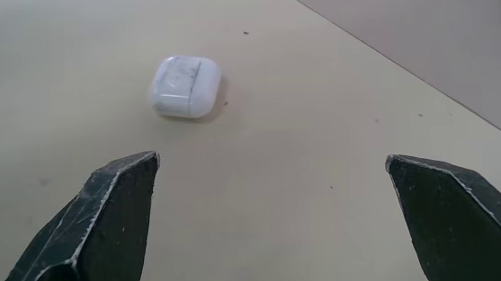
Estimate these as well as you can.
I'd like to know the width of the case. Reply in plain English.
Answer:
The case: about 4.0 cm.
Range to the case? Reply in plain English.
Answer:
21.3 cm.
